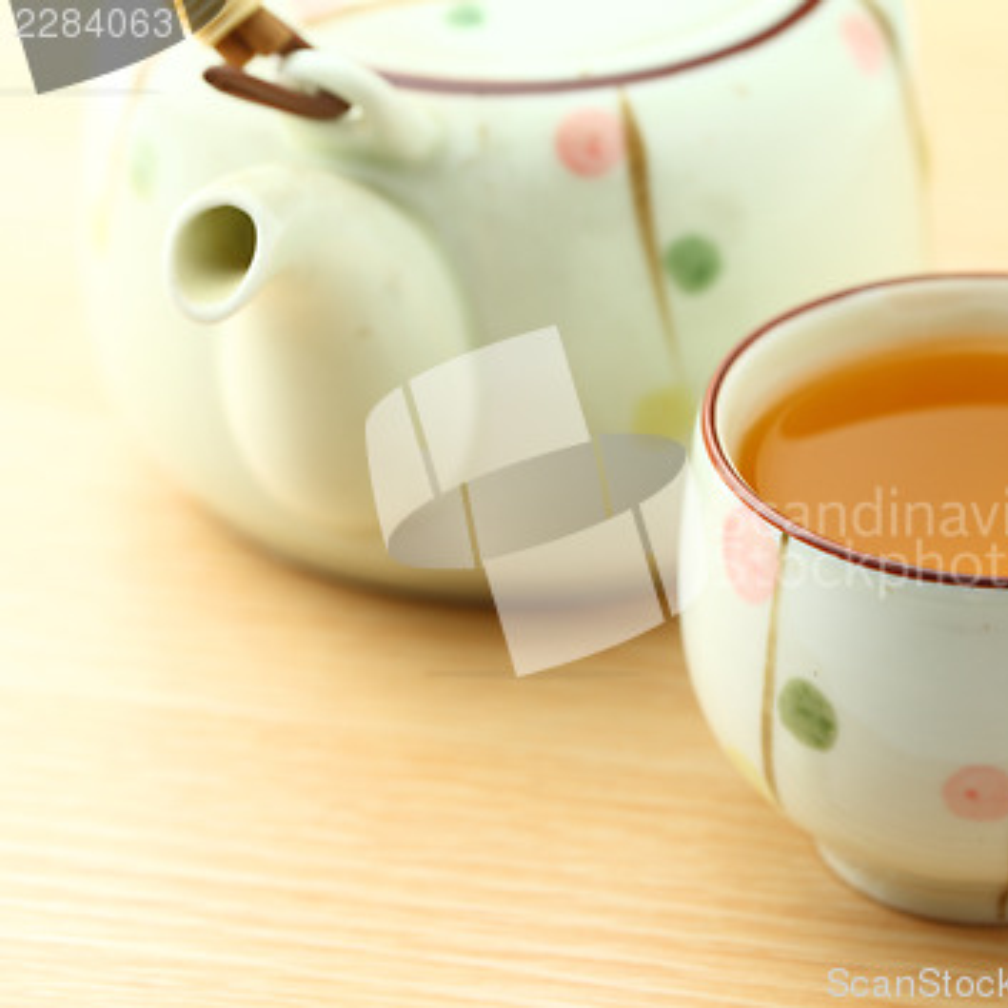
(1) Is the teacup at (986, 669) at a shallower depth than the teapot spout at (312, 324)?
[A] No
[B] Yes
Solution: B
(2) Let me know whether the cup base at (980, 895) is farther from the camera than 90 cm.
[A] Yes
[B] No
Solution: B
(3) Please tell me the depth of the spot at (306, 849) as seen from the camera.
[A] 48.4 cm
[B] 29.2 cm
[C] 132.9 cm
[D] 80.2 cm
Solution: A
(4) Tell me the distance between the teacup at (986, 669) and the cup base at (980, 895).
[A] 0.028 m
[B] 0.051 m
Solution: B
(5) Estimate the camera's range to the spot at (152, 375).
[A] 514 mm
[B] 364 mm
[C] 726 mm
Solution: A
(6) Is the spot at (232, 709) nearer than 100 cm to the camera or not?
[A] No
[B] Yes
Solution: B
